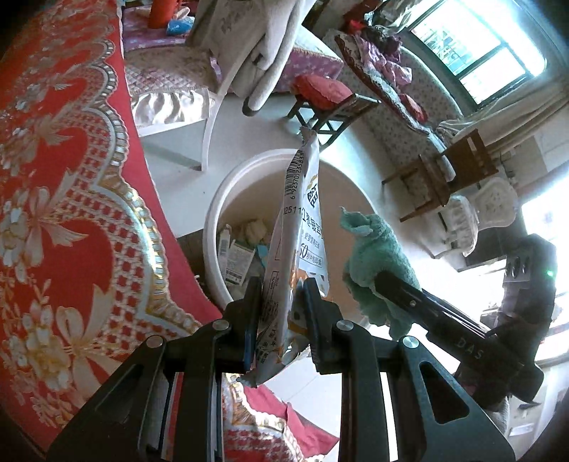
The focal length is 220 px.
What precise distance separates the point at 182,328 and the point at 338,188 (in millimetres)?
292

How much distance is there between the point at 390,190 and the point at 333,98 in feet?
3.104

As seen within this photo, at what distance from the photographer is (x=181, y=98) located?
525 mm

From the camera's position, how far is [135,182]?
143 millimetres

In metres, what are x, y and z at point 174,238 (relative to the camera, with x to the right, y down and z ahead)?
(-0.090, 0.005, 0.169)

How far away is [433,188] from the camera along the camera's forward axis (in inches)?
48.49

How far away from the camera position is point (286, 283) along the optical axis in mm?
97

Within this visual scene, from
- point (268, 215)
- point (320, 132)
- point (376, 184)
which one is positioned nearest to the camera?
point (268, 215)

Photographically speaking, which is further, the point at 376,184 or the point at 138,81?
the point at 376,184

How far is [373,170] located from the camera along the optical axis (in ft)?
5.312

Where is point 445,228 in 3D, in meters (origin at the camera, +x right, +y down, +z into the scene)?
(1.892, -0.050, 2.012)

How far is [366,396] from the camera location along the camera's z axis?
4.4 cm

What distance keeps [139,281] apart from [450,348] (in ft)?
0.645

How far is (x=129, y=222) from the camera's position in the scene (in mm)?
130

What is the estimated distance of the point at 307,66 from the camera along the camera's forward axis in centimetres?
119.6

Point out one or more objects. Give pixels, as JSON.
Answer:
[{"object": "round white plastic bucket", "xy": [228, 199]}, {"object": "barred window", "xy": [477, 46]}, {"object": "white printed snack pouch", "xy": [299, 220]}]

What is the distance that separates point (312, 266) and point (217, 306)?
0.112m

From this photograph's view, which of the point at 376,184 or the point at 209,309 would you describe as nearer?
the point at 209,309
